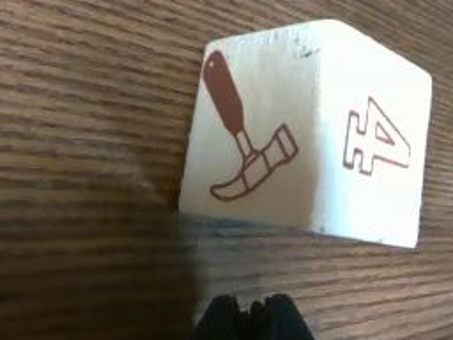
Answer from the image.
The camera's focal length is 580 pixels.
The width of the pale cube @ (308, 140) is 4cm.
